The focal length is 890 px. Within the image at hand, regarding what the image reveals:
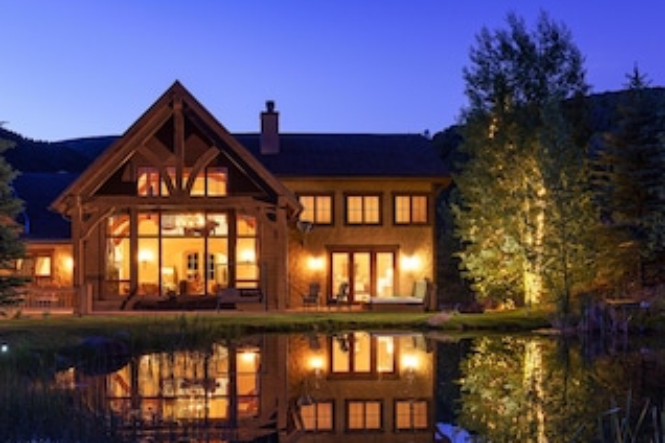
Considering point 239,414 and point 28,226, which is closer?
point 239,414

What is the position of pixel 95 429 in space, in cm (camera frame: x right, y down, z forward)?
(-275, 241, 1009)

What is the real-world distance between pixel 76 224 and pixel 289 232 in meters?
7.00

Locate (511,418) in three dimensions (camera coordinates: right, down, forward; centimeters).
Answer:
(231, 257, 1152)

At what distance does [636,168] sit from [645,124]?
1683 mm

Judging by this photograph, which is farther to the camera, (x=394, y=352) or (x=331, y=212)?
(x=331, y=212)

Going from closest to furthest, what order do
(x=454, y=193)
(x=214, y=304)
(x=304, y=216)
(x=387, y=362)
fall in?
(x=387, y=362)
(x=214, y=304)
(x=304, y=216)
(x=454, y=193)

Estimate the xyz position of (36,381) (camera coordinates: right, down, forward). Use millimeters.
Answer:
(-4576, 2471, 13488)

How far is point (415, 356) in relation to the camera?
18.7 m

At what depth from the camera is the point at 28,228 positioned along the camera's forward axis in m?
34.7

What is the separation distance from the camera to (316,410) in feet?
40.4

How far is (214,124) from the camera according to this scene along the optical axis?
1064 inches

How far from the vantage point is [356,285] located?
32290 millimetres

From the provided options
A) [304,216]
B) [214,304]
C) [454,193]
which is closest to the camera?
[214,304]

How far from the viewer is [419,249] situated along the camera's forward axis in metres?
32.2

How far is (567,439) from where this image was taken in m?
10.1

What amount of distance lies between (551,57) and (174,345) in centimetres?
1999

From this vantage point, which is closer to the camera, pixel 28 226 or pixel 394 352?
pixel 394 352

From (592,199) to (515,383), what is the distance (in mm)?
17367

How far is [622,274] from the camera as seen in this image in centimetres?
3400

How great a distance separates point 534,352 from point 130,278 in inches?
512

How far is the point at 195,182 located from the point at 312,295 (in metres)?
5.71

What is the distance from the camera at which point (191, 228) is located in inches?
1159
